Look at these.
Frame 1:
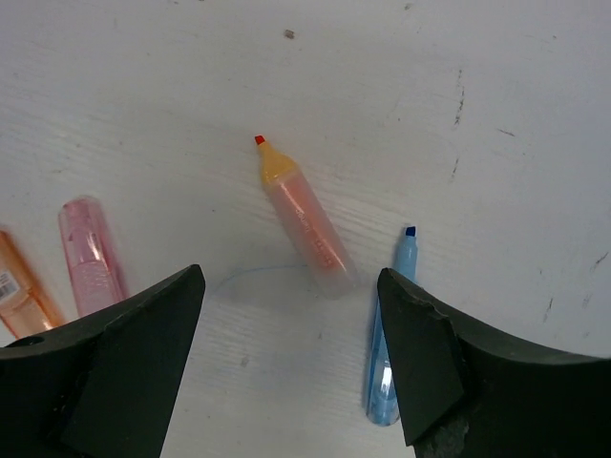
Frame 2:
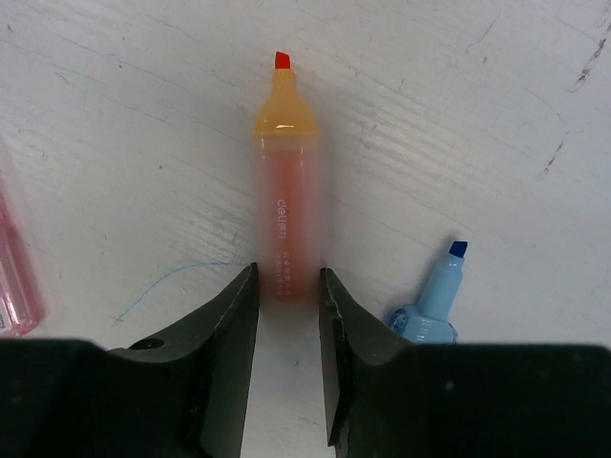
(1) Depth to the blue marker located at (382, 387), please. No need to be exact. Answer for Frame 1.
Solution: 216 millimeters
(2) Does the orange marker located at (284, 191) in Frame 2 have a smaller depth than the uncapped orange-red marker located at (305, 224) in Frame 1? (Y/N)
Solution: Y
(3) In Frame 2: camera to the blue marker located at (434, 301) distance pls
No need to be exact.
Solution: 143 millimeters
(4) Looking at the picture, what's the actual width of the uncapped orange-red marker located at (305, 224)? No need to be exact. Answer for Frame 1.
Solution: 24 millimeters
